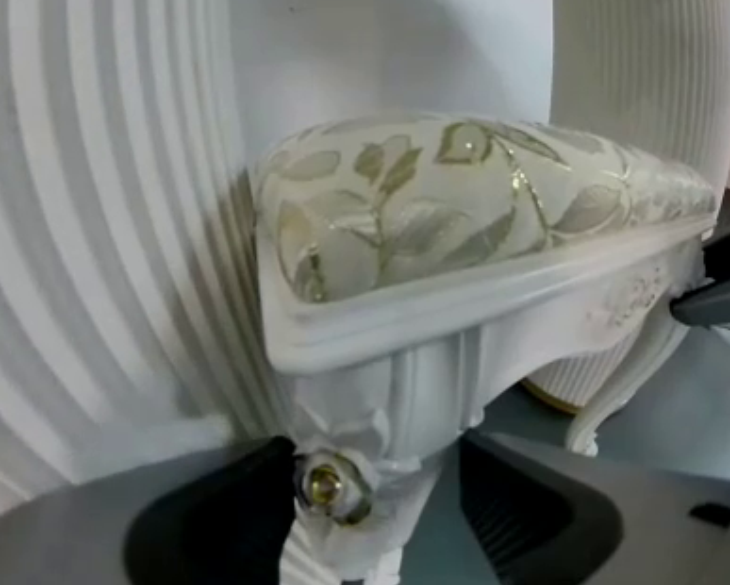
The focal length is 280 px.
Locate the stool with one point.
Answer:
(466,204)

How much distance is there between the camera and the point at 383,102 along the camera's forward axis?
1.693ft

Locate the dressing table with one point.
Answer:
(17, 197)

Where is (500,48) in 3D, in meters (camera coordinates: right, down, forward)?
(0.304, -0.563, 0.498)

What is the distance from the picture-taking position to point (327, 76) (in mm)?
465

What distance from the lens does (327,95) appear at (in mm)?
487

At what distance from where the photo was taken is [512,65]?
1.702ft

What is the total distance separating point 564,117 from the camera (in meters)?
0.323

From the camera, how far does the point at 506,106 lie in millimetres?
579

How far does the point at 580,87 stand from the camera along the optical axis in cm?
28.8

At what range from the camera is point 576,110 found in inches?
12.09
